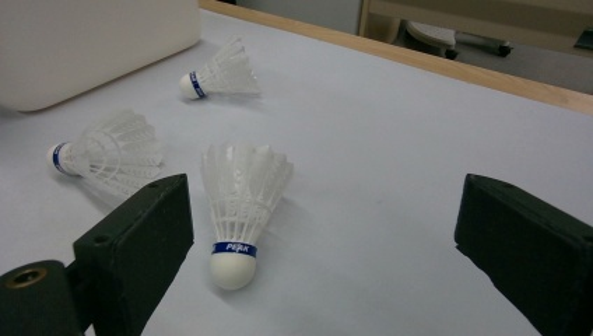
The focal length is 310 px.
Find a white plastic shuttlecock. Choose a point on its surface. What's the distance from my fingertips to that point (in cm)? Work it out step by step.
Where the fingertips would meet: at (320, 185), depth ~ 11.2 cm
White plastic shuttlecock: at (245, 171), depth ~ 17.7 cm
Ahead = object depth - fingertip depth = 17.7 - 11.2 = 6.5 cm
Right of the fingertips ~ -3.8 cm
Down from the fingertips ~ -0.4 cm
Total distance = sqrt(ahead**2 + right**2 + down**2) = sqrt(6.5**2 + (-3.8)**2 + (-0.4)**2) = 7.5 cm
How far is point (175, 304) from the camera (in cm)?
16.9
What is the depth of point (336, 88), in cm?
33.3
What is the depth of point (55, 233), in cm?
20.2
